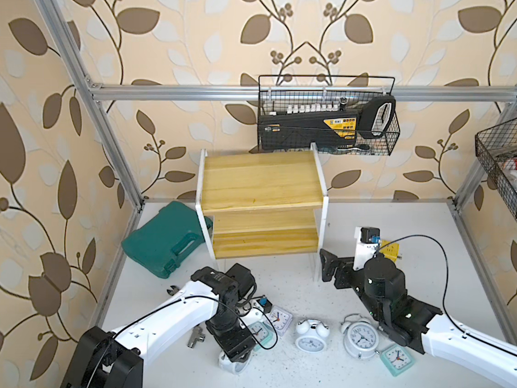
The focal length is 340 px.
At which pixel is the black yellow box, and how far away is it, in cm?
(293, 130), 84.6 cm
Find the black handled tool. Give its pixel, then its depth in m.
(370, 108), 0.841 m
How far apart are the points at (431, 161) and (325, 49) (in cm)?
53.1
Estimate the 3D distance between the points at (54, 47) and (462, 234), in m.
1.31
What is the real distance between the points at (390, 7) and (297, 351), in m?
0.87
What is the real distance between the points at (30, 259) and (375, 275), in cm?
73.7
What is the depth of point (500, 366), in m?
0.48
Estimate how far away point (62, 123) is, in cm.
83.6
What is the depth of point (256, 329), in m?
0.90
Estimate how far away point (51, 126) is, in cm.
81.5
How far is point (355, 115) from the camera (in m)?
0.83
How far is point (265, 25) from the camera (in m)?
0.82
